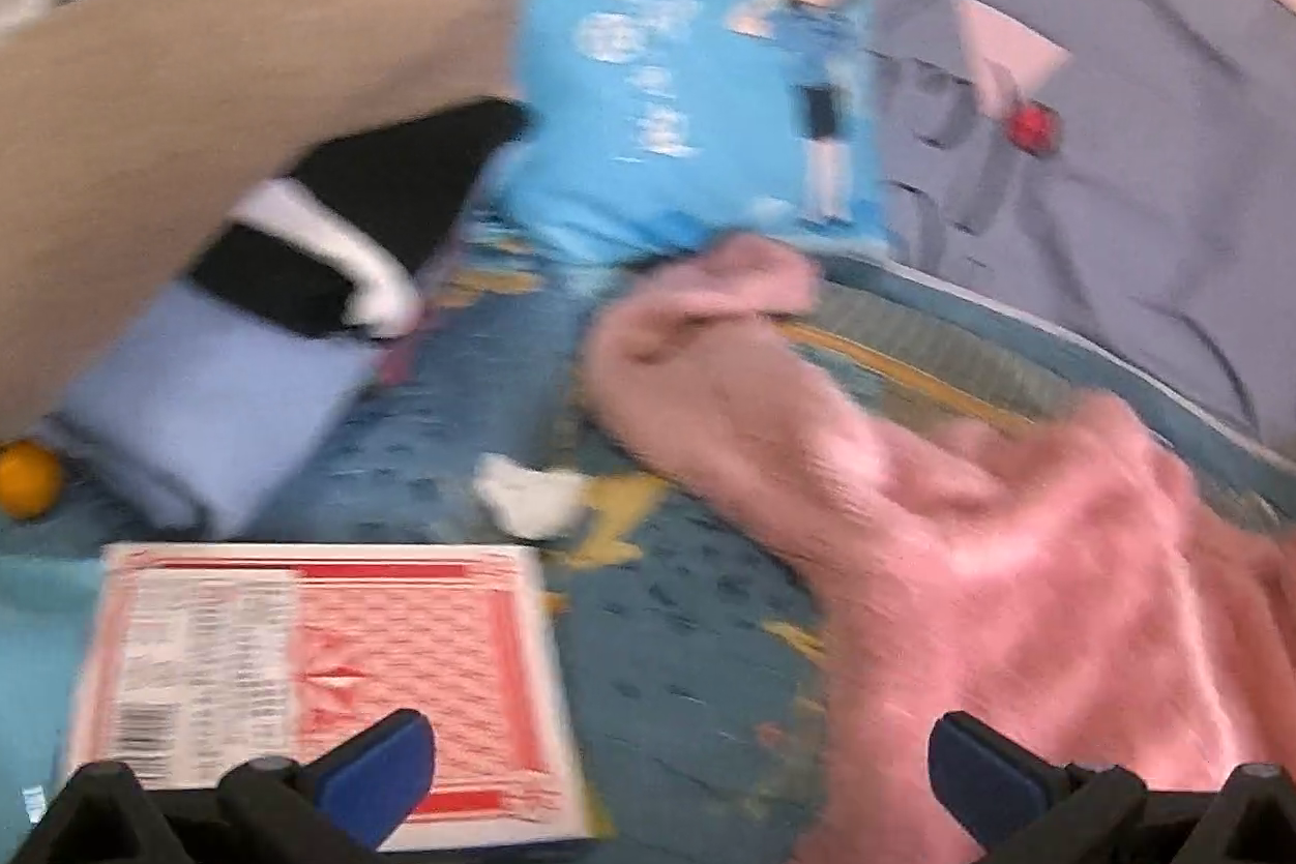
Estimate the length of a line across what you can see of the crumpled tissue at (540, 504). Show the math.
Actual span ≈ 5.7 cm
Edges: (475, 491), (584, 513)
Apparent span = √((584 - 475)² + (513 - 491)²) = 111 px
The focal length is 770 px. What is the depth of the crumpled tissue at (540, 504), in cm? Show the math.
Depth = focal length × actual span / apparent span = 770 × 5.7 / 111 = 39.5 cm
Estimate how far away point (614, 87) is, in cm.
42.7
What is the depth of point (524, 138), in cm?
40.9
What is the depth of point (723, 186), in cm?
49.2
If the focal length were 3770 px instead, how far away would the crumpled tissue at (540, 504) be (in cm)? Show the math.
Depth = focal length × actual span / apparent span = 3770 × 5.7 / 111 = 193.6 cm
